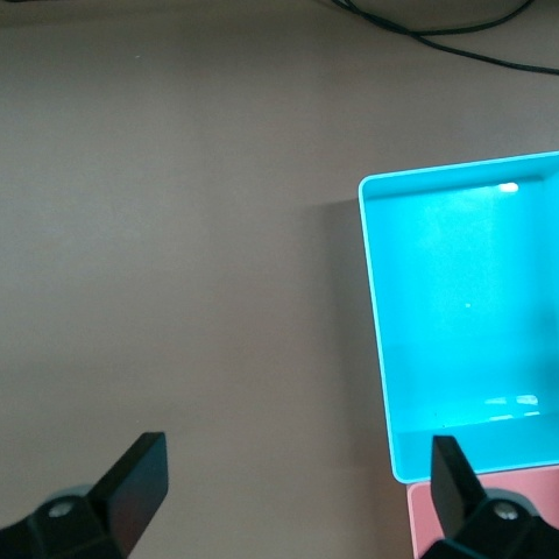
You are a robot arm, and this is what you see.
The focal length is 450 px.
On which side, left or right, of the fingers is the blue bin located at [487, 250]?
Right for the blue bin.
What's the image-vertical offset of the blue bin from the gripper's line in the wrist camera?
0.05 m up in the tool frame.
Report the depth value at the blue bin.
0.55 m, roughly.
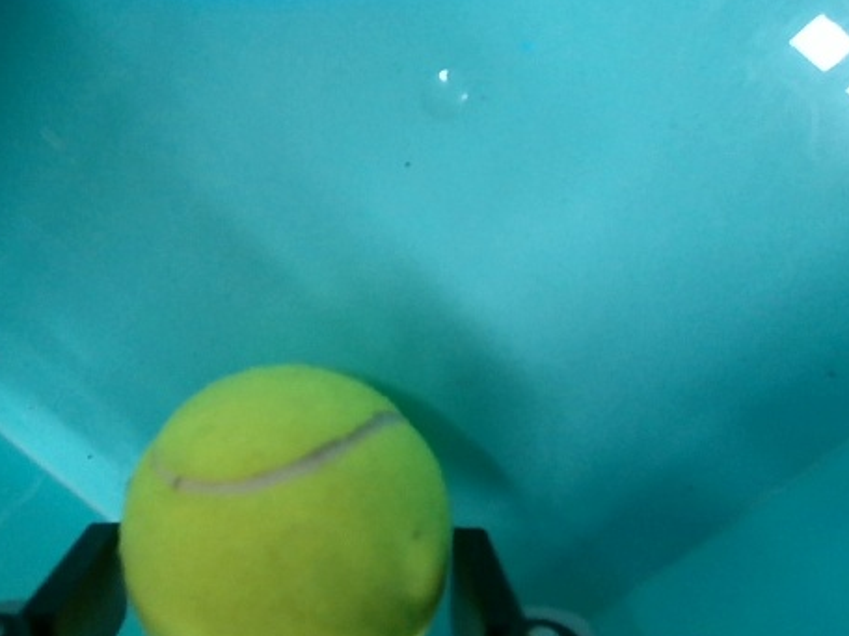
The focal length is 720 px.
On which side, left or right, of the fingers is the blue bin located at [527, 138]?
Right for the blue bin.
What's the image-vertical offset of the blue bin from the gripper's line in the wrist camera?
0.09 m up in the tool frame.
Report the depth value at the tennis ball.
0.13 m, roughly.
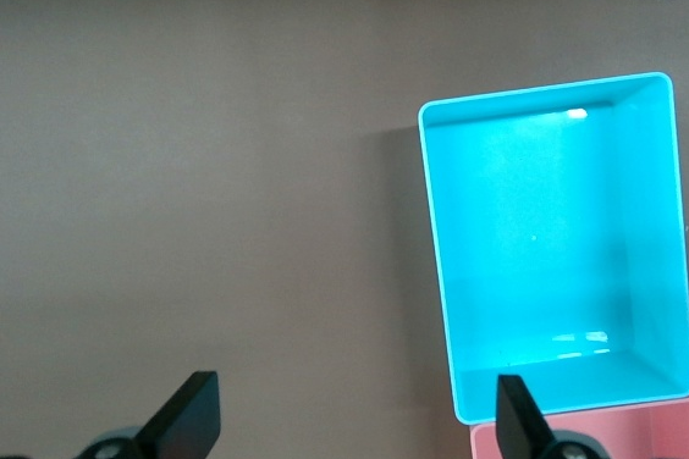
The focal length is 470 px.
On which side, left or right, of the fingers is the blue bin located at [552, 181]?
Right for the blue bin.
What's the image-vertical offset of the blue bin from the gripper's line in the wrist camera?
0.05 m up in the tool frame.
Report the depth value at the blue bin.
0.55 m, roughly.
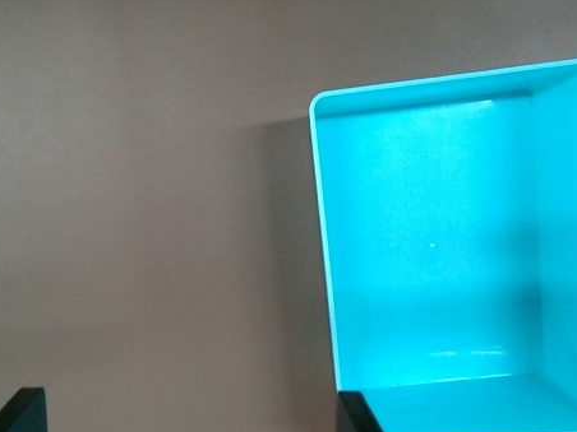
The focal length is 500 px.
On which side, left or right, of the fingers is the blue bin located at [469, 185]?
Right for the blue bin.
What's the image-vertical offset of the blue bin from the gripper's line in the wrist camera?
0.06 m up in the tool frame.
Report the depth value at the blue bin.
0.50 m, roughly.
